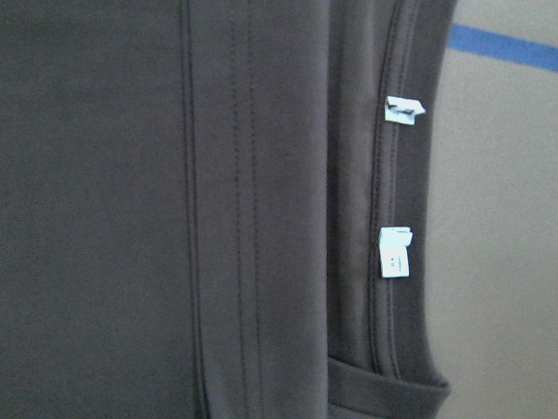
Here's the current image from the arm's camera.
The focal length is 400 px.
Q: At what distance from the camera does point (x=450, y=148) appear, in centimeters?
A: 15.9 centimeters.
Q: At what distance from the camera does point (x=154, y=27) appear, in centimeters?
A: 13.8 centimeters.
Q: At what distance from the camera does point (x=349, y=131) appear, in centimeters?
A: 14.9 centimeters.
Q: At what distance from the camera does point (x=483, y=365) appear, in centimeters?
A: 16.7 centimeters.
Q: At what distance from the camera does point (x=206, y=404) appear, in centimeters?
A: 14.8 centimeters.
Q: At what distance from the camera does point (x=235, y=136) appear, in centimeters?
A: 14.1 centimeters.
